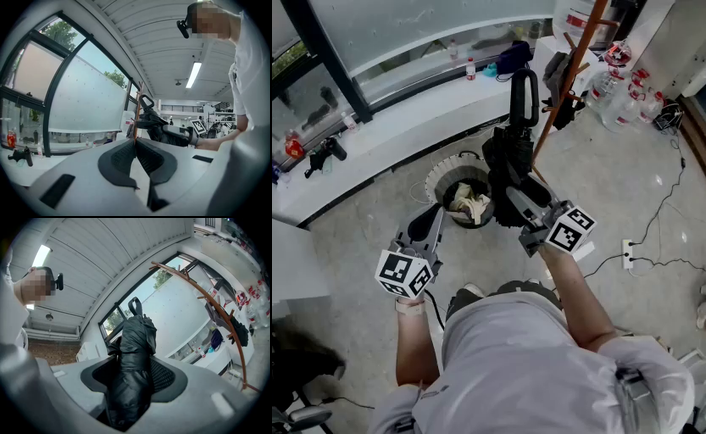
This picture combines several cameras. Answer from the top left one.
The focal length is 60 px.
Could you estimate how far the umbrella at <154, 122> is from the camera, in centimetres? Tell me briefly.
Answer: The depth of the umbrella at <154, 122> is 22.0 centimetres.
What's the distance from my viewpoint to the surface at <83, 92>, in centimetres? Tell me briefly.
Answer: In this image, the depth of the surface at <83, 92> is roughly 93.4 centimetres.
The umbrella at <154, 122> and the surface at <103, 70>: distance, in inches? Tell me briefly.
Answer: Going straight from the umbrella at <154, 122> to the surface at <103, 70> covers 63.5 inches.
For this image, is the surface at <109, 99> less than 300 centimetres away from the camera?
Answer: Yep.
